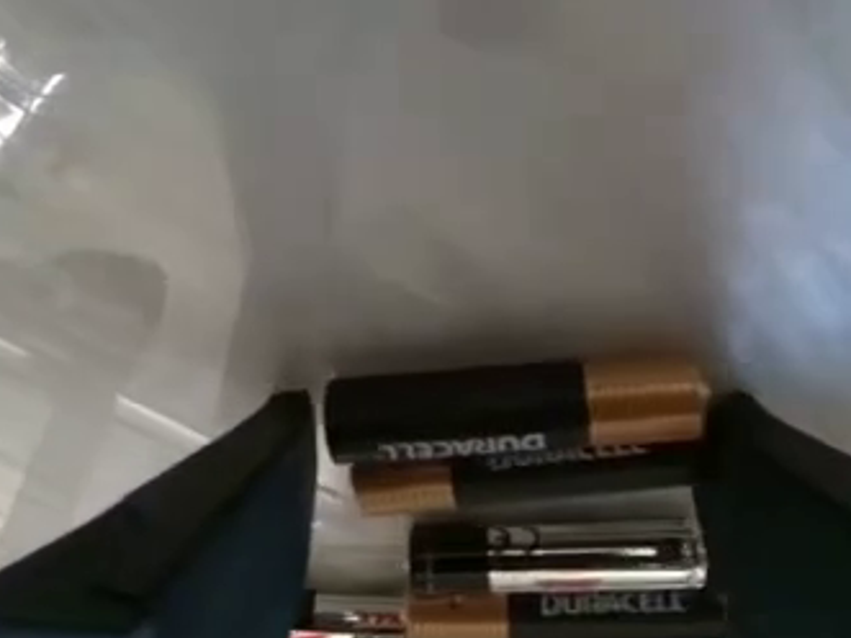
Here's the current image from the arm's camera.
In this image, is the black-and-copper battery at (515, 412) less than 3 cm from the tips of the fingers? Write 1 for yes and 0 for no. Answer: 1
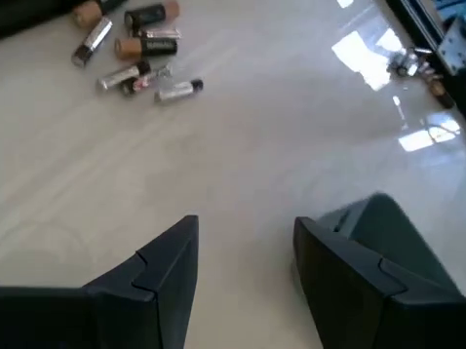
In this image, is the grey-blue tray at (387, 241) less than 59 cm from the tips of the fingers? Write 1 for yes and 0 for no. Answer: 1
